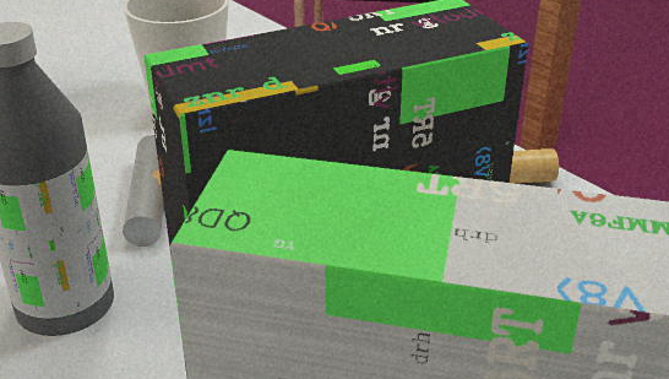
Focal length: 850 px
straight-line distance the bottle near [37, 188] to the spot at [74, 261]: 6 centimeters
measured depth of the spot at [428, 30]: 39 centimeters
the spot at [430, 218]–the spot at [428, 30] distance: 15 centimeters
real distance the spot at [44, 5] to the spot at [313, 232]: 81 centimeters
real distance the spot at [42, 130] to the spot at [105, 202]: 19 centimeters
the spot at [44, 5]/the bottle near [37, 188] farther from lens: the spot at [44, 5]
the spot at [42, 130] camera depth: 45 centimeters
